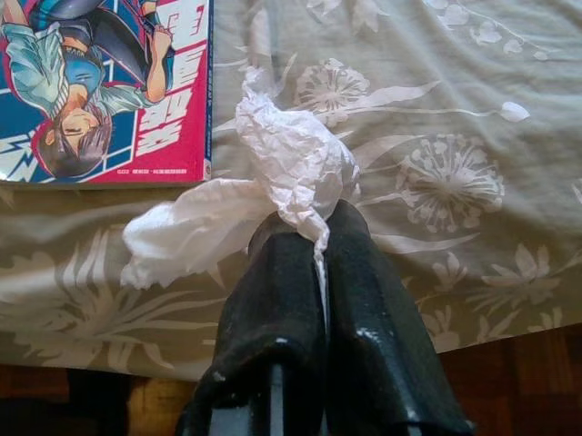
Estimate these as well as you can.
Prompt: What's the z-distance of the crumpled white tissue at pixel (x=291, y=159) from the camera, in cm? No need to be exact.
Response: Roughly 8 cm.

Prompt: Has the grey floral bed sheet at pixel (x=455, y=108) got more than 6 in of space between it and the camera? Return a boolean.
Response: True

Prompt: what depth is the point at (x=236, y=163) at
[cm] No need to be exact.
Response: The point at (x=236, y=163) sits about 24 cm away.

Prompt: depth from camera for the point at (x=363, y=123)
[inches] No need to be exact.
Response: 10 in.

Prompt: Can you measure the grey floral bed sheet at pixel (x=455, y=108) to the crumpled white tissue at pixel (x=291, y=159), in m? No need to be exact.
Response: About 0.22 m, straight-line.

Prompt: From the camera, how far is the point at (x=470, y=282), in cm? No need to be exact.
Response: Around 26 cm.

